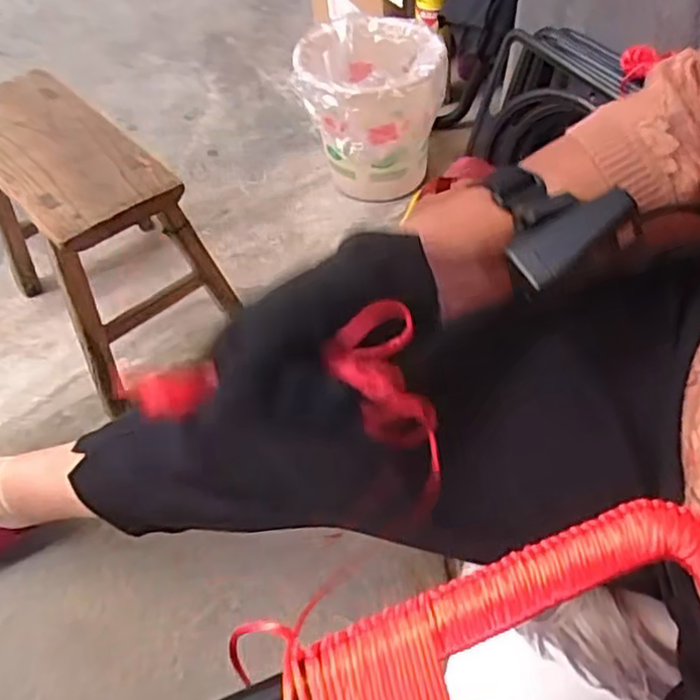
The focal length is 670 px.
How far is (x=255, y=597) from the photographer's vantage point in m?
0.761

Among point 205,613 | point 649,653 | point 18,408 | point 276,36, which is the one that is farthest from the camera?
point 276,36

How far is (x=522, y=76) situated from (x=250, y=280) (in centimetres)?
48.8

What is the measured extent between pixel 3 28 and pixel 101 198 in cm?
101.2

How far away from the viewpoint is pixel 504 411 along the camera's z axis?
39.5 centimetres

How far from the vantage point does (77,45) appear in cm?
141.3

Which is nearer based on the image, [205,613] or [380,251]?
[380,251]

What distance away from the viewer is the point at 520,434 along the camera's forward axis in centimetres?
39.6

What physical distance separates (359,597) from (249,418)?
47.6 centimetres

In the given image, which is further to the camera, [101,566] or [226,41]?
[226,41]

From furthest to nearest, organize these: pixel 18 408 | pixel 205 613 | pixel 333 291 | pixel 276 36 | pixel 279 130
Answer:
1. pixel 276 36
2. pixel 279 130
3. pixel 18 408
4. pixel 205 613
5. pixel 333 291

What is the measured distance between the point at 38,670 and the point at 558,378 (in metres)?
0.648

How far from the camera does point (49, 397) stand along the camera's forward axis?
91.7cm

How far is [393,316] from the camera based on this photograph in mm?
328

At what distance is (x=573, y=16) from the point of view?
74.7cm

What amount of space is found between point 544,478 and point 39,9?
1.595 m

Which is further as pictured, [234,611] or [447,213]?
[234,611]

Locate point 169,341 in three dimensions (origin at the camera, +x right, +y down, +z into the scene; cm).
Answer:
(-24.7, -1.7, 96.2)

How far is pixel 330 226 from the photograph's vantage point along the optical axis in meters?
1.057

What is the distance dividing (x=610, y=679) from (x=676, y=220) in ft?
0.794

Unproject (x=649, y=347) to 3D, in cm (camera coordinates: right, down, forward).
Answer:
(17.1, -0.2, 37.1)

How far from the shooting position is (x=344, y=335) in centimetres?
32.8

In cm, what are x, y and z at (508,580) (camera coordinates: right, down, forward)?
(6.0, 8.5, 25.8)
